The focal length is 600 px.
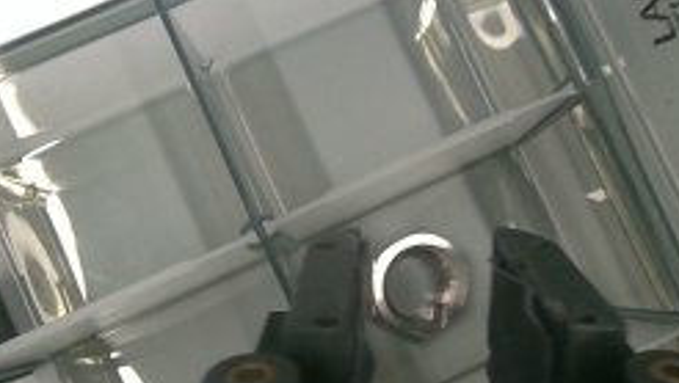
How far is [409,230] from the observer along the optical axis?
0.475 ft

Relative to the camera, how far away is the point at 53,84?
15.0cm

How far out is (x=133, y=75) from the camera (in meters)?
0.150

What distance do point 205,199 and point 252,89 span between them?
0.029m

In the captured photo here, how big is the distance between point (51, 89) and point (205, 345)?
7.2 centimetres

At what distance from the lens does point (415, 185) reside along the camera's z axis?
141 millimetres

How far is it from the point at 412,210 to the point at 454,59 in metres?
0.039

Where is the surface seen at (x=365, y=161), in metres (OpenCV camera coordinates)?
(0.007, -0.007, 0.146)

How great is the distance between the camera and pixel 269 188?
0.479ft

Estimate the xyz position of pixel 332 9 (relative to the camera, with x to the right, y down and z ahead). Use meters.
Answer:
(-0.001, -0.044, 0.151)

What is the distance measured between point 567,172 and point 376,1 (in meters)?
0.063

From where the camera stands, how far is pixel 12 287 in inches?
5.65

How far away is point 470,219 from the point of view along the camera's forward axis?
0.145 meters

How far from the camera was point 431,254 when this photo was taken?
0.471 feet
